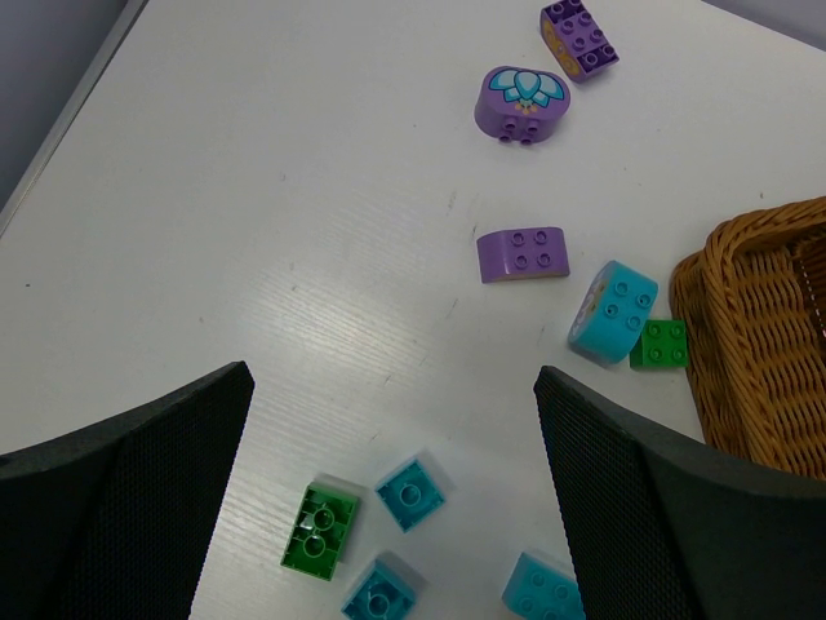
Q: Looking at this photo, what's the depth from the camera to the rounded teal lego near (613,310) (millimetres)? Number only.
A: 316
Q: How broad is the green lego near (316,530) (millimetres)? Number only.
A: 32
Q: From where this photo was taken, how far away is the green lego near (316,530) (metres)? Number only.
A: 0.303
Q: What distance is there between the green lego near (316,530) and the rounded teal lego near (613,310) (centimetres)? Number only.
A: 22.7
